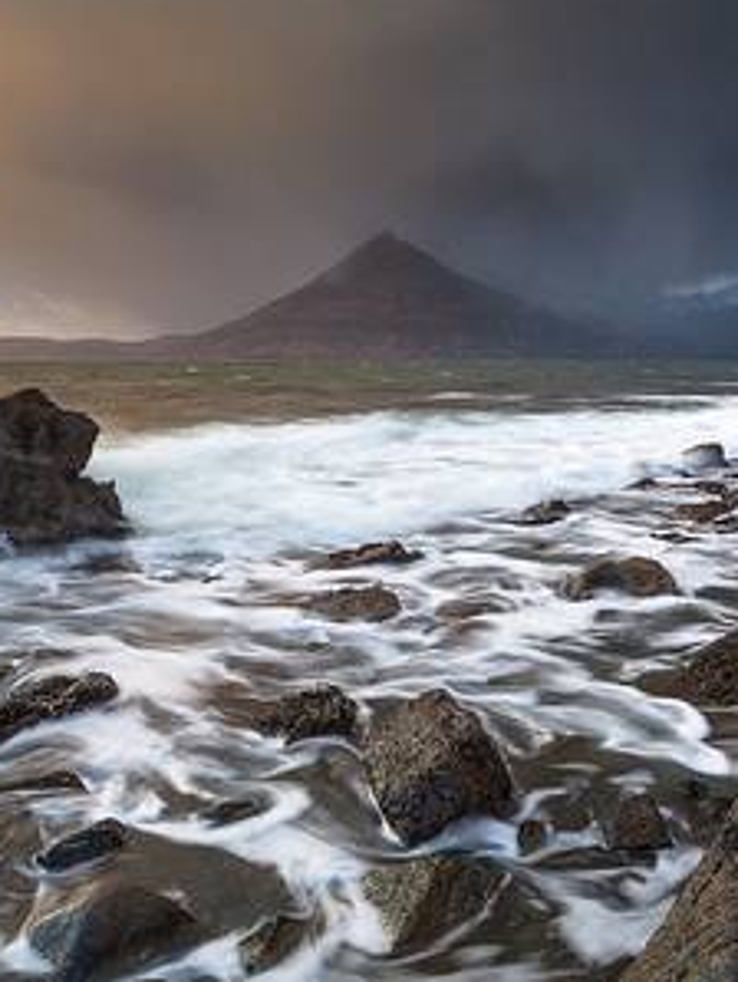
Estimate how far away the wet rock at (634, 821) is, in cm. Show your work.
Edge pixels: (603, 829), (671, 829)
True size ≈ 30.7 cm
Apparent size = 671 - 603 = 68 px
Focal length ≈ 1050 px
Distance from the camera = focal length · true size / apparent size = 1050 · 30.7 / 68 = 474.0 cm
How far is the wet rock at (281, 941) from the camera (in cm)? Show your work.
Edge pixels: (242, 969), (312, 920)
True size ≈ 32.6 cm
Apparent size = √((312 - 242)² + (969 - 920)²) = 85 px
Distance from the camera = focal length · true size / apparent size = 1050 · 32.6 / 85 = 402.7 cm
